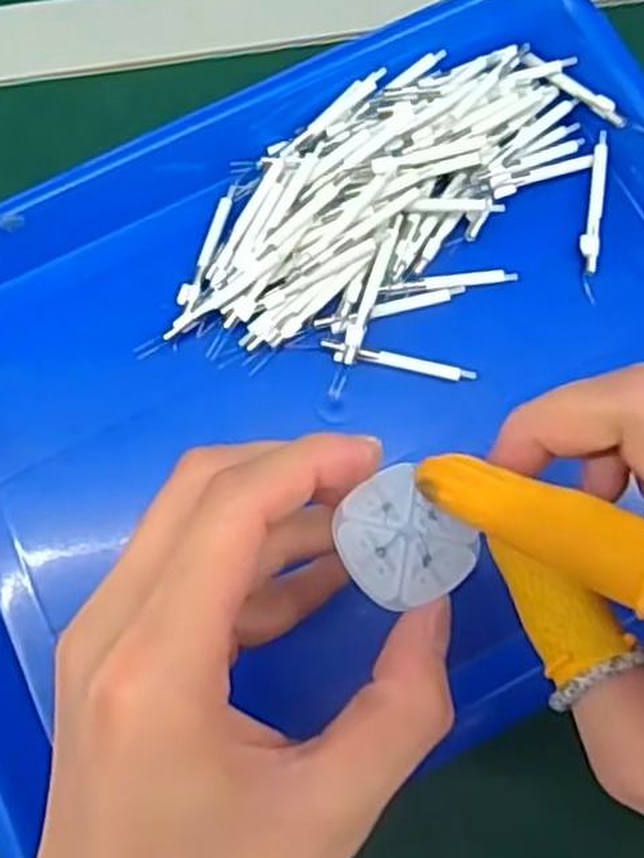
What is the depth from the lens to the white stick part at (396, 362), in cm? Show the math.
Opposite edges: (334, 353), (475, 375)
Actual size across the view ~ 5.5 cm
Apparent size = sqrt((475 - 334)**2 + (375 - 353)**2) = 143 px
Focal length ~ 820 px
Depth = focal length * actual size / apparent size = 820 * 5.5 / 143 = 31.5 cm
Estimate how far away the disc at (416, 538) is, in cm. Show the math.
Opposite edges: (351, 491), (450, 594)
Actual size across the view ~ 3.7 cm
Apparent size = sqrt((450 - 351)**2 + (594 - 491)**2) = 143 px
Depth = focal length * actual size / apparent size = 820 * 3.7 / 143 = 21.2 cm
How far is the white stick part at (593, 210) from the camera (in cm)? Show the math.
Opposite edges: (603, 129), (587, 291)
Actual size across the view ~ 6.5 cm
Apparent size = sqrt((603 - 587)**2 + (291 - 129)**2) = 163 px
Depth = focal length * actual size / apparent size = 820 * 6.5 / 163 = 32.7 cm
